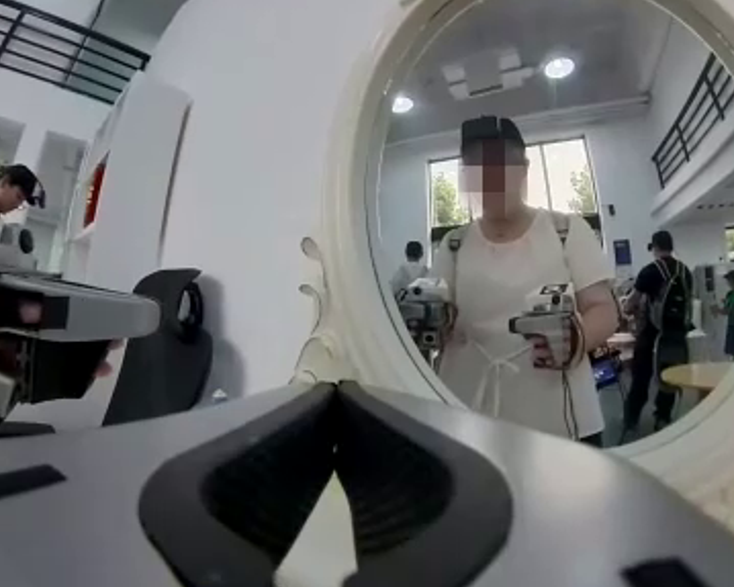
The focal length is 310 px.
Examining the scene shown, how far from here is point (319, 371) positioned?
1.279 ft

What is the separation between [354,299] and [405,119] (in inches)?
9.44

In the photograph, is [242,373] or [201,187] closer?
[242,373]

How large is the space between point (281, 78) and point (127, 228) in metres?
0.77

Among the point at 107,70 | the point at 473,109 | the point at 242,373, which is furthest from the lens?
the point at 107,70

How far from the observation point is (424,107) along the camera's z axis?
34.7 centimetres

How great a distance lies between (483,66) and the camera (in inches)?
12.16

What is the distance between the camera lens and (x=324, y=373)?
0.39 m

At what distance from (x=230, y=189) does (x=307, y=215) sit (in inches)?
13.41

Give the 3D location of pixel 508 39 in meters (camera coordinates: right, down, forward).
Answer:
(0.186, -0.308, 0.290)

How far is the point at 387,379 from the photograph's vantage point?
320 mm

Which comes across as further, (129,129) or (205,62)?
(205,62)

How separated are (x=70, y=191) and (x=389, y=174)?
3.83 metres

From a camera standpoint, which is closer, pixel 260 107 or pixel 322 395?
pixel 322 395

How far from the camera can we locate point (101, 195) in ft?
2.63

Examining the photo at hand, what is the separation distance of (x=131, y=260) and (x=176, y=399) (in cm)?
64.1

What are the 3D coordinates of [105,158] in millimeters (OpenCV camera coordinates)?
(-1037, -491, 898)

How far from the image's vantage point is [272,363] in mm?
576

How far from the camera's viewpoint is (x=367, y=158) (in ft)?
1.20

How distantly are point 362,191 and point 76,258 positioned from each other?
165.3 centimetres

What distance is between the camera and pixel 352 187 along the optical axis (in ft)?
1.19

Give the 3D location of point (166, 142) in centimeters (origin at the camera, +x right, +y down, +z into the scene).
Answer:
(-79.4, -57.2, 97.4)

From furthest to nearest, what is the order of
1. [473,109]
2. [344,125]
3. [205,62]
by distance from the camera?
[205,62] > [344,125] > [473,109]
